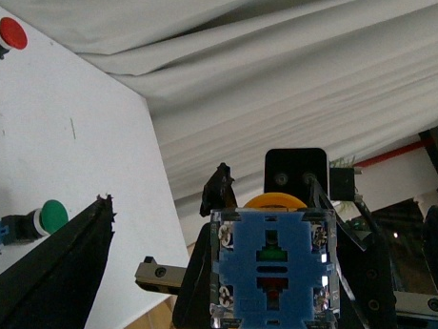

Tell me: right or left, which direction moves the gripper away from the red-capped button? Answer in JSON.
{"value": "right"}

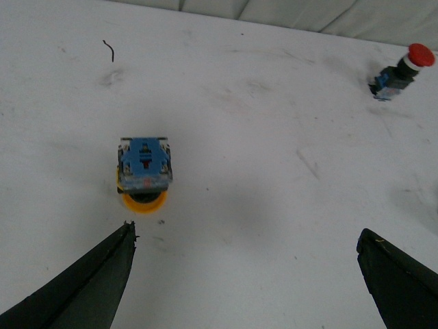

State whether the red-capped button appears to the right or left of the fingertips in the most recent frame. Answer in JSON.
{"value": "right"}

